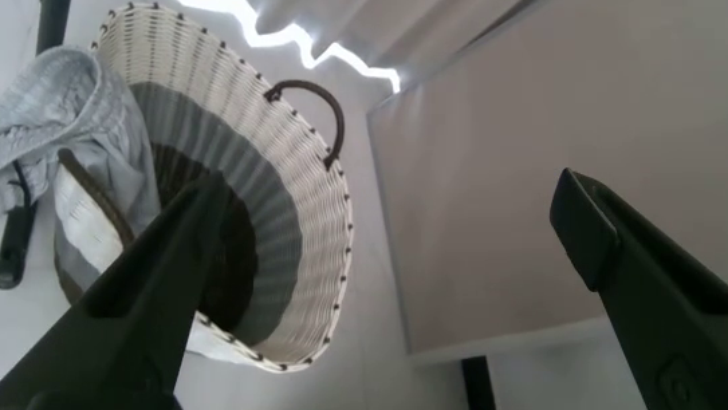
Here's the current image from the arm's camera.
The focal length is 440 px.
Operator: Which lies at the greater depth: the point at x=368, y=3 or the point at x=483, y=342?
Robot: the point at x=368, y=3
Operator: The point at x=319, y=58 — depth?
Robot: approximately 56.5 in
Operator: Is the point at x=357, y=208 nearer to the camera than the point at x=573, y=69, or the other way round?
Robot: the point at x=573, y=69
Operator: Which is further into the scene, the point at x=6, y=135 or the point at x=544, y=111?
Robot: the point at x=544, y=111
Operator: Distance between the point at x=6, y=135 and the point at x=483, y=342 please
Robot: approximately 39.5 in
